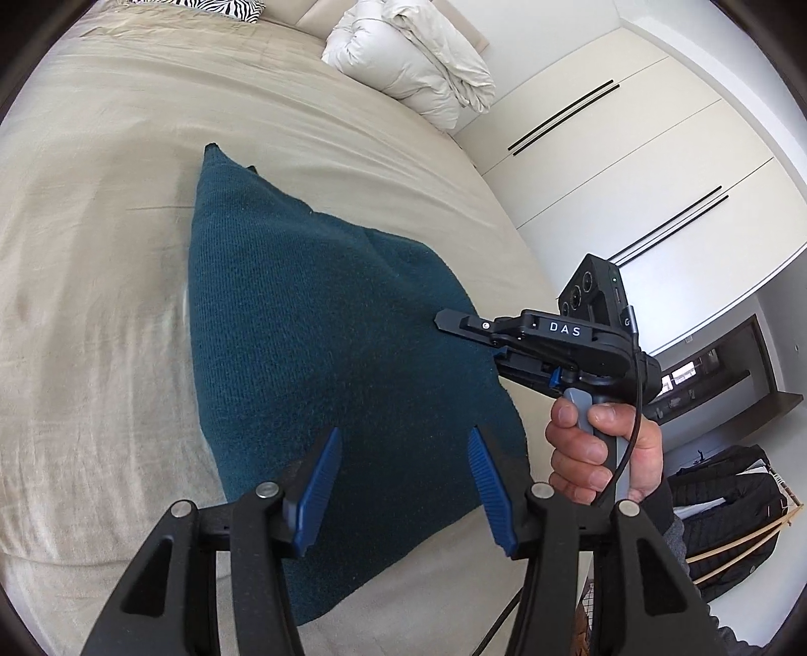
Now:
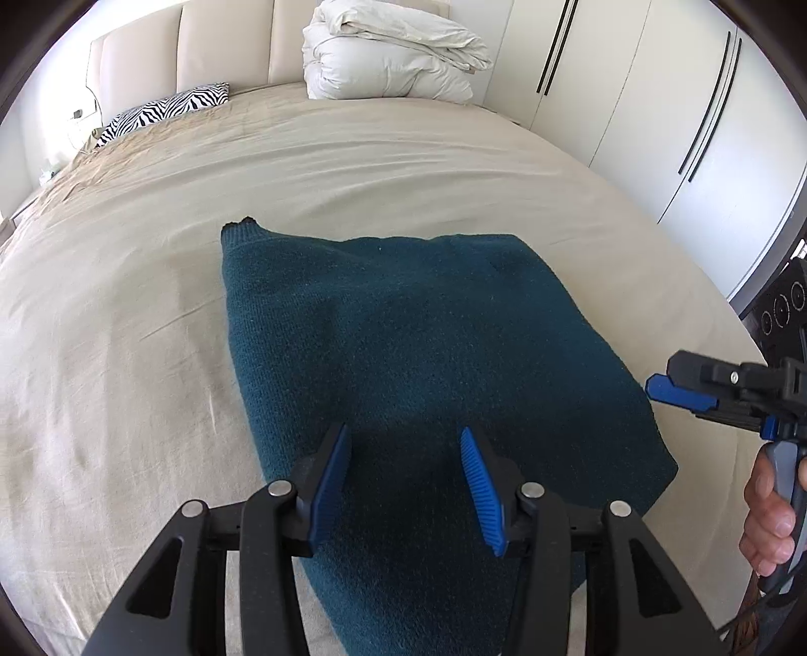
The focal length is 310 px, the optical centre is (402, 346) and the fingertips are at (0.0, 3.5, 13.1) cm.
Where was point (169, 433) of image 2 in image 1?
[137, 309]
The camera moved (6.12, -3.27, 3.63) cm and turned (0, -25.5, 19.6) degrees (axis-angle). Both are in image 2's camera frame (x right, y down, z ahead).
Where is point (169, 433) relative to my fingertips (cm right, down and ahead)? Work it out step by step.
Same point in image 1: (137, 309)
Lens distortion: large, but it mostly cancels out here
With the camera's turn undone = (137, 309) rotated by (0, 25.5, -19.6) degrees = (319, 368)
Parallax in x = 319 − 169 = 150 px
Pixels from centre = 319 − 402 = -83 px
Depth = (focal length × move right − pixels from centre × move ahead) ÷ parallax = (310 × 6.12 − (-83) × 3.63) ÷ 150 = (1897.2 − (-301.29)) ÷ 150 = 2198.49 ÷ 150 = 14.7 cm
Right of the camera ≈ -14.5 cm
Down from the camera ≈ 5.4 cm
Offset = (right, down, depth) − fingertips = (-14.5, 5.4, 14.7) − (0.0, 3.5, 13.1) = (-14.5, 1.9, 1.6) cm
Between the fingers? no
